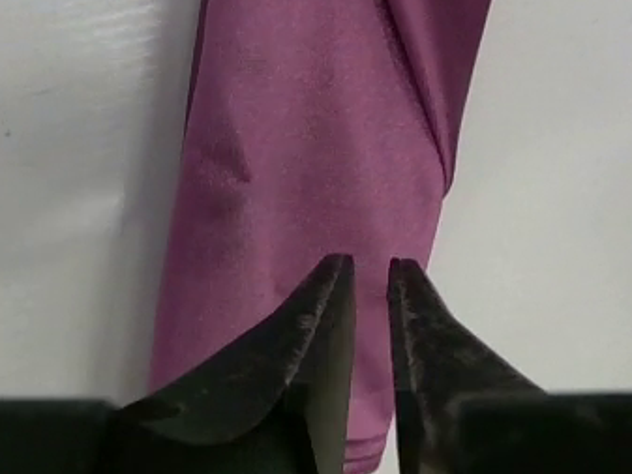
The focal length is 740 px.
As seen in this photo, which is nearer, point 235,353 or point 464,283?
point 235,353

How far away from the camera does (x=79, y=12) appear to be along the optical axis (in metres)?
0.164

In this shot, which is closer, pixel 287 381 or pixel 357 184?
pixel 287 381

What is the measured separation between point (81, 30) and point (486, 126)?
5.07 inches

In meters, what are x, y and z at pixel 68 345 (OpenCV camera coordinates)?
(-0.060, 0.026, 0.189)

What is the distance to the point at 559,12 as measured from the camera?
0.773 ft

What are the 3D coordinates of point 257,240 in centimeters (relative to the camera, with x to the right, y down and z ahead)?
(-1.4, 0.1, 19.2)

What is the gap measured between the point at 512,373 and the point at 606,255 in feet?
0.756

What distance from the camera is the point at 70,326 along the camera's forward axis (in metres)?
0.187

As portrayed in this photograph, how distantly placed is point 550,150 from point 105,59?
0.157 meters

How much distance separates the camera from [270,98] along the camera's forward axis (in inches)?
7.03

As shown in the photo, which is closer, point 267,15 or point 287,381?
point 287,381

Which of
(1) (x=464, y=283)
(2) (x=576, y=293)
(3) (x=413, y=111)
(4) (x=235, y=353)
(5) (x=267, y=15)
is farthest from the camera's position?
(2) (x=576, y=293)

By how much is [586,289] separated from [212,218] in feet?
0.579

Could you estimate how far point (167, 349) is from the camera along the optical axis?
0.642 ft

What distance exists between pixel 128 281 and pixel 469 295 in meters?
0.121

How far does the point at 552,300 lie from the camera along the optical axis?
28.4 cm

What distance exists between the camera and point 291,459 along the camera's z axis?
7.8cm

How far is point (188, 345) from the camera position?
0.195 metres

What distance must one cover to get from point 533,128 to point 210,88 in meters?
0.125

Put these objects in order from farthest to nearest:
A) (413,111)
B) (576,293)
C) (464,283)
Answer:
(576,293) → (464,283) → (413,111)

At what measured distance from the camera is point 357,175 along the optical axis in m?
0.198

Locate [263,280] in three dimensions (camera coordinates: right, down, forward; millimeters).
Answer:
(-13, 11, 196)
